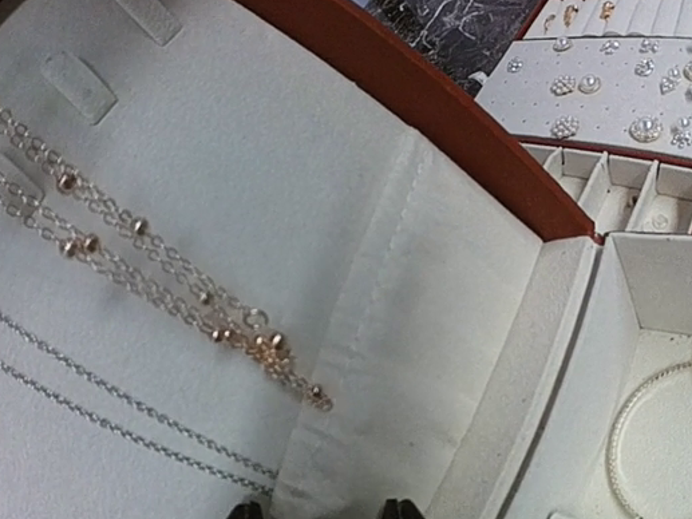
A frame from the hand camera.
depth at the surface at [123, 154]:
8.2 centimeters.
measured depth of the surface at [283, 187]:
9.9 centimeters.
viewer distance to the surface at [254, 19]:
9.6 centimeters.
